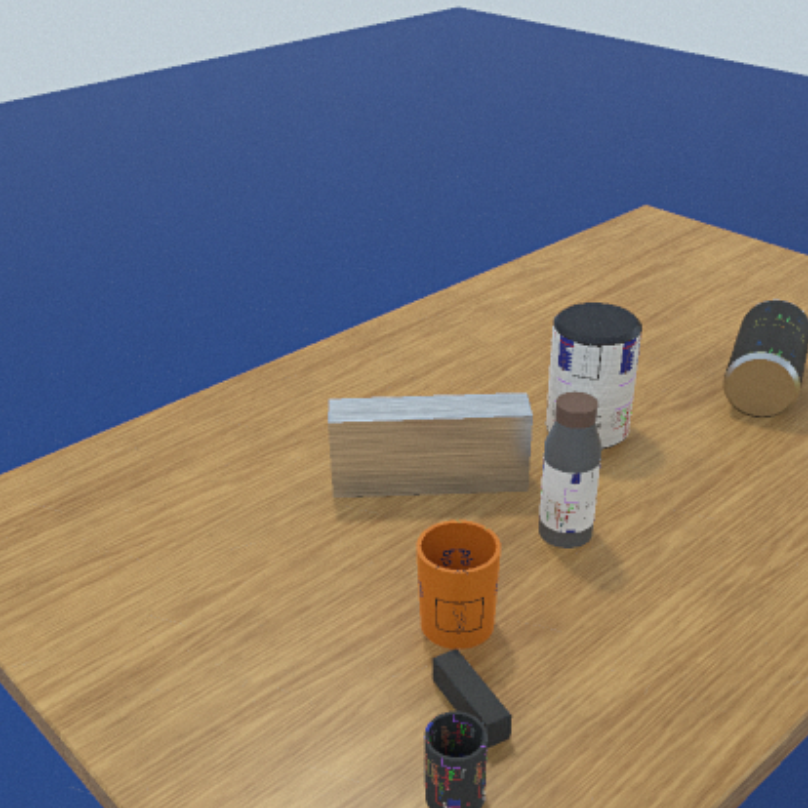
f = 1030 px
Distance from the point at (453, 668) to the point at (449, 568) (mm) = 89
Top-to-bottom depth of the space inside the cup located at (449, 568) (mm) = 67
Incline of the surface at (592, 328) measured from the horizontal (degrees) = 2
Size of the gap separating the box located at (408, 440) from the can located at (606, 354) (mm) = 49
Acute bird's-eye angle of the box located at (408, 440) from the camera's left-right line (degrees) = 2
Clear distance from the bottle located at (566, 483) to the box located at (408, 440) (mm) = 37
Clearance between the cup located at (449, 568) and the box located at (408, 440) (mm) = 126
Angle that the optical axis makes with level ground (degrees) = 31
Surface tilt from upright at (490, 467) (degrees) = 0
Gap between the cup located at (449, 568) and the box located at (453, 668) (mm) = 20
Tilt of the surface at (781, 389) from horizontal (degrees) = 90
